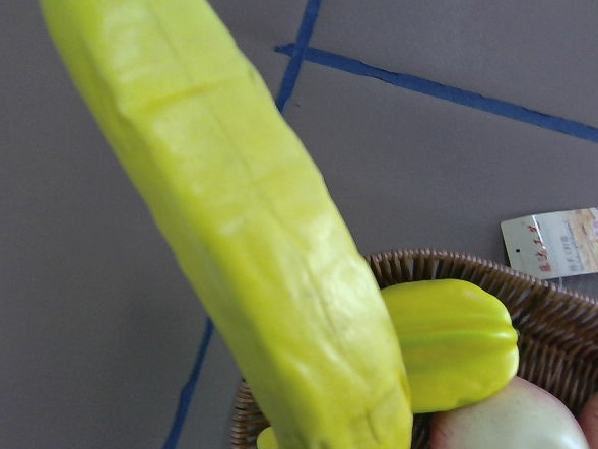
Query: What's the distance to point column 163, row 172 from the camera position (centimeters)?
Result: approximately 13.3 cm
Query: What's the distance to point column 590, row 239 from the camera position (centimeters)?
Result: approximately 31.1 cm
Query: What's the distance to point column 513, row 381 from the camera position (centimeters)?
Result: approximately 26.4 cm
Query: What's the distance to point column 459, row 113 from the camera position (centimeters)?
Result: approximately 32.9 cm
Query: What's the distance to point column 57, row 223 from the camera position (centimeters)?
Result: approximately 35.1 cm
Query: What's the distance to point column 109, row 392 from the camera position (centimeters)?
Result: approximately 34.0 cm
